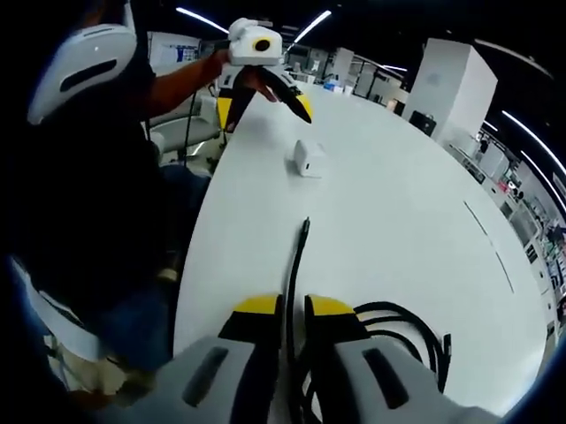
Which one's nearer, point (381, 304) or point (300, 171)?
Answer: Point (381, 304) is closest.
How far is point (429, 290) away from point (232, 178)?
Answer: It comes to 26.7 cm.
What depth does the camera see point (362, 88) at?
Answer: That's 526.5 cm.
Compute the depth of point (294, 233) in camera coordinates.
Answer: I'd estimate 17.7 cm.
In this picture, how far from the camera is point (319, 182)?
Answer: 24.7 cm or so.
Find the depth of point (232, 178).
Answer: About 21.7 cm.
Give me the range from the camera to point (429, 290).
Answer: Somewhere near 15.2 cm.
